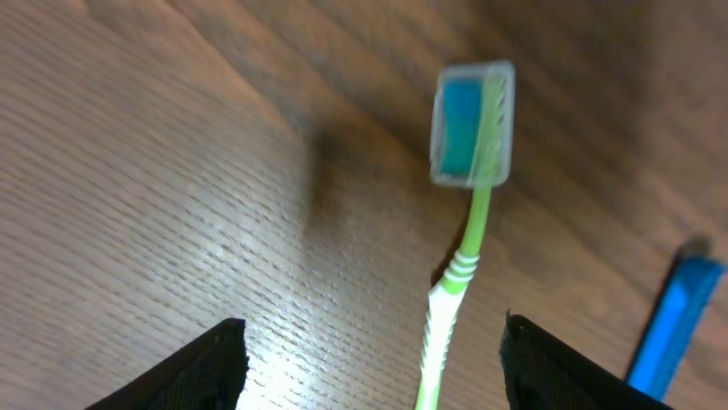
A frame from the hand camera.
Distance, please: fingertips to the green-and-white toothbrush. I need it in cm.
7.9
